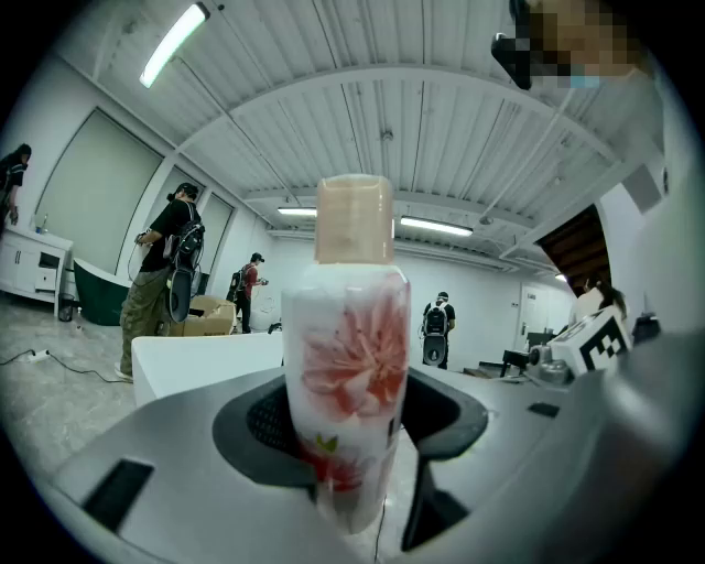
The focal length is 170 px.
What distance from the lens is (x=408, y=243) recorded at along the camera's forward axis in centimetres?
351.6

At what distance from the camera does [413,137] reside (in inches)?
59.30

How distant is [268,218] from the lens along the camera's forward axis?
13.567 feet

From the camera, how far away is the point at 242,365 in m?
1.304

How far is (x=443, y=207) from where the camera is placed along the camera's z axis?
90.23 inches

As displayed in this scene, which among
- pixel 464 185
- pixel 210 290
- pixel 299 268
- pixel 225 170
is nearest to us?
pixel 464 185

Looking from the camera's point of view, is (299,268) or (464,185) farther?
(299,268)

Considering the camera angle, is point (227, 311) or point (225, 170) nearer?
point (227, 311)

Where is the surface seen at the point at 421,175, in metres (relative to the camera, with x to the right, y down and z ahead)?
(1.001, -1.518, 2.060)

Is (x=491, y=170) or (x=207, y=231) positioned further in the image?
(x=207, y=231)

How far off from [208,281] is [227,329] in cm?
184.1

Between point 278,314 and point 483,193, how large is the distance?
16.754ft

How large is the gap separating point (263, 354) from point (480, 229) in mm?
4125

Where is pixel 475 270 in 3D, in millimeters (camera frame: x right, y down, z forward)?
(3023, -258, 3525)

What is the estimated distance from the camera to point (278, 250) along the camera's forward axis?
480.7 cm

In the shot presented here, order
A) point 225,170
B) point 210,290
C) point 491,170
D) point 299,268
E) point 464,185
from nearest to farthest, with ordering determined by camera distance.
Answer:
point 491,170 → point 464,185 → point 225,170 → point 210,290 → point 299,268

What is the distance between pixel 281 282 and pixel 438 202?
13.976ft

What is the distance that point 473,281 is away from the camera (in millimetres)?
3493

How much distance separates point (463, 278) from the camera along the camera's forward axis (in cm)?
355.8

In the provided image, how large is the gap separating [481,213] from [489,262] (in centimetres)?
159.5

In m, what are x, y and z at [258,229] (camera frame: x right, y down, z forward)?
(-2.592, -1.426, 4.161)

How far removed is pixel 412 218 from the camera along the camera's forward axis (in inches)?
100.61

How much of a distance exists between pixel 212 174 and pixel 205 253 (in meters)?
1.656
